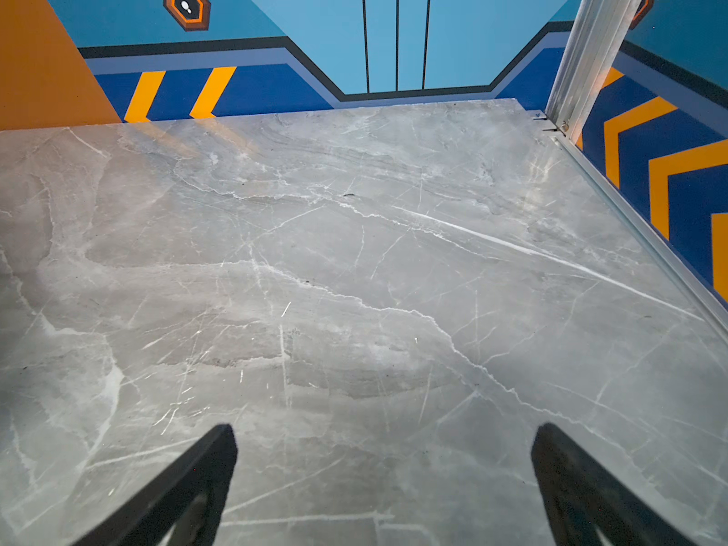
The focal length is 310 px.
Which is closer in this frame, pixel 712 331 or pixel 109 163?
pixel 712 331

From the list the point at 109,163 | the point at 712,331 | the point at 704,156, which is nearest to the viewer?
the point at 712,331

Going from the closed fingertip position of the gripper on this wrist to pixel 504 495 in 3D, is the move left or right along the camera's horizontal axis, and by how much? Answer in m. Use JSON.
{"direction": "right", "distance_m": 0.062}

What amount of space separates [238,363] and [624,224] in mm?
315

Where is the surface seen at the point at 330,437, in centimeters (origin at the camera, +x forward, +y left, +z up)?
(16.6, 1.7, -8.1)

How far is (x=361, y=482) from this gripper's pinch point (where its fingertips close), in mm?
75

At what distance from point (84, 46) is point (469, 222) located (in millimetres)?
455

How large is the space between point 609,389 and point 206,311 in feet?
0.844

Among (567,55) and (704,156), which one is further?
(567,55)

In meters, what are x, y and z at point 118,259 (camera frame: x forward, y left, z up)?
(0.258, 0.194, 0.010)

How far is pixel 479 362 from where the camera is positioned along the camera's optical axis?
0.602 feet

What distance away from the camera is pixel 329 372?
18.7cm

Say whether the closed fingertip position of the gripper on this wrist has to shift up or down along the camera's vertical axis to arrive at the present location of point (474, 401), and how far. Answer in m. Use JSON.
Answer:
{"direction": "down", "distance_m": 0.019}

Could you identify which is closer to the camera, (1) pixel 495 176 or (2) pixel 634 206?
(1) pixel 495 176

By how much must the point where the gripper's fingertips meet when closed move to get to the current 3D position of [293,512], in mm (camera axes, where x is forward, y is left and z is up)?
(53, 38, -56)

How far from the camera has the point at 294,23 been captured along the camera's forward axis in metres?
0.343

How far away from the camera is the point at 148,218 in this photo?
28.8cm

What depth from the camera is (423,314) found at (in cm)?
20.6

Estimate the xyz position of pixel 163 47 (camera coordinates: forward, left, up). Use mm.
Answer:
(356, 225, 239)

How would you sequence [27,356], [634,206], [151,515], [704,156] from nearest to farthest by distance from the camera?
1. [151,515]
2. [27,356]
3. [704,156]
4. [634,206]

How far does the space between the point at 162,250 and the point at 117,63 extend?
0.863 ft

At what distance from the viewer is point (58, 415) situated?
0.185 m

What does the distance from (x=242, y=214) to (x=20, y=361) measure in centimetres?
16.5

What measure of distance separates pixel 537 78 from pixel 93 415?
0.536 meters

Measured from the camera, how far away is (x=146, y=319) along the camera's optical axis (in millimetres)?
221

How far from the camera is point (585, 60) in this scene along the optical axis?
0.347m

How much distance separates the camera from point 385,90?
0.393 m
